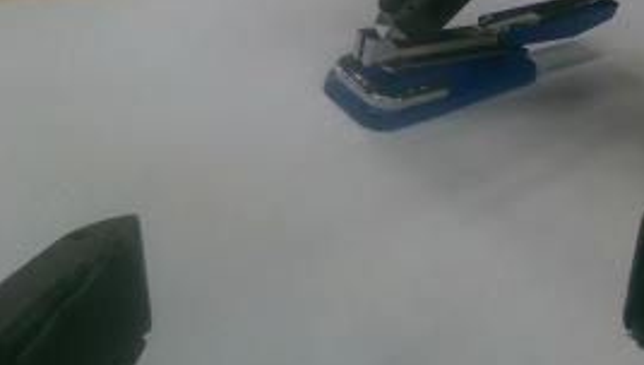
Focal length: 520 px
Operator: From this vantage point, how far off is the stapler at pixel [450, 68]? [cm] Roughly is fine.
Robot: 29 cm
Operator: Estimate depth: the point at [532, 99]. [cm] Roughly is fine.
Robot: 31 cm
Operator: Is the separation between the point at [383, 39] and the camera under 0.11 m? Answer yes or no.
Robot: No
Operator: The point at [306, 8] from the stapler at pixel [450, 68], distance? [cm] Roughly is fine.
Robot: 14 cm
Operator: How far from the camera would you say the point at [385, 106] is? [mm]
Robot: 266 mm
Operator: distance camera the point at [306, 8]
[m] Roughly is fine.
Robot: 0.38 m
